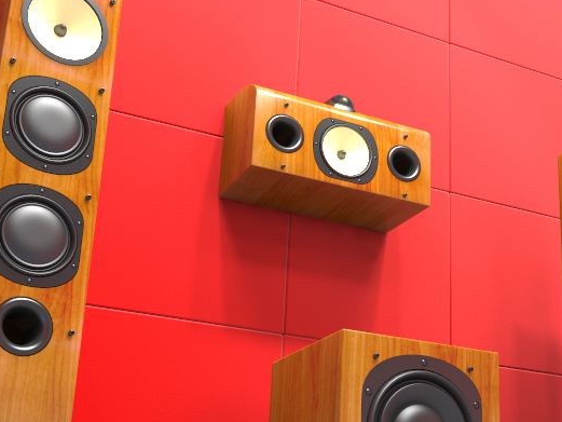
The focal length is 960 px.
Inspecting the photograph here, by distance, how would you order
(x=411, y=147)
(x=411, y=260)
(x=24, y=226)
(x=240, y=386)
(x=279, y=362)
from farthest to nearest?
(x=411, y=260)
(x=411, y=147)
(x=240, y=386)
(x=279, y=362)
(x=24, y=226)

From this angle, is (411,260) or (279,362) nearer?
(279,362)

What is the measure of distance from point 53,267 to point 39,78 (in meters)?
0.35

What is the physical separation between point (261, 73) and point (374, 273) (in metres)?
0.62

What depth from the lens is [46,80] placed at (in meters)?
1.79

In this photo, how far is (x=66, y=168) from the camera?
1761 millimetres

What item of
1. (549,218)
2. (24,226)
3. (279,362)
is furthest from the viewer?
(549,218)

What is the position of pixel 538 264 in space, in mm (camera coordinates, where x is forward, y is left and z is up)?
(2829, -778, -161)

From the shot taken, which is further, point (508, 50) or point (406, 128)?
point (508, 50)

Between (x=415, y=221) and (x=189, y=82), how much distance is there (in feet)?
2.40

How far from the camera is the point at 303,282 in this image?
8.18 feet

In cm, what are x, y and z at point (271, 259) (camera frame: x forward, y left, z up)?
(248, 2, -13)

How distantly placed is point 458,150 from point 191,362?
107 centimetres

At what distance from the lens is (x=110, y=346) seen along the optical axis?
2.24 m

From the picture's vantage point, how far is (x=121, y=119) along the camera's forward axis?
8.01 feet

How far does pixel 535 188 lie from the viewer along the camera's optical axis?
292cm

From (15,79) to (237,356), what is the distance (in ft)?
2.99

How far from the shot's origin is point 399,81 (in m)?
2.84

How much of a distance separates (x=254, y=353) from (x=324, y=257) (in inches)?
13.3

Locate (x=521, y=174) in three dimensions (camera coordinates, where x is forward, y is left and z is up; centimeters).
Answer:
(291, -74, 12)

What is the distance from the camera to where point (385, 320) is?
101 inches

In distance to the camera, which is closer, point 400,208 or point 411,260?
point 400,208

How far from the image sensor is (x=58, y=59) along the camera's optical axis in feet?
5.95
